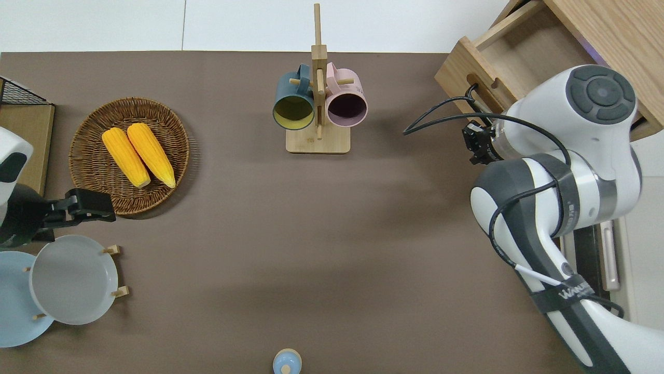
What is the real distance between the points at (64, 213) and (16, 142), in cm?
11.6
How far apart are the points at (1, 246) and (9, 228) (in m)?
0.030
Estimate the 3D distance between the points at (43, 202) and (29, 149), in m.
0.082
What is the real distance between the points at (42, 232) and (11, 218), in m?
0.160
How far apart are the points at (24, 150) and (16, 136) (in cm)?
1.5
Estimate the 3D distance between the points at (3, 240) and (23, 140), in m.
0.109
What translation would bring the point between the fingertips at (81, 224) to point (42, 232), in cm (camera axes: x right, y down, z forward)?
-4.0, 1.0, -1.9
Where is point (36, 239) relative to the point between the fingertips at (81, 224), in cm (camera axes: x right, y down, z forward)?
-3.7, 1.7, -3.4
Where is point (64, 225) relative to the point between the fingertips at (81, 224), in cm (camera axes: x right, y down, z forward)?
3.1, -0.7, -7.4
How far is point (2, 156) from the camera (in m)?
0.337
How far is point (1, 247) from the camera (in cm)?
38.4
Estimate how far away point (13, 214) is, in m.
0.368
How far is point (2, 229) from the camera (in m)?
0.361
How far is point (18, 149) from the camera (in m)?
0.347
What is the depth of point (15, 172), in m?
0.351
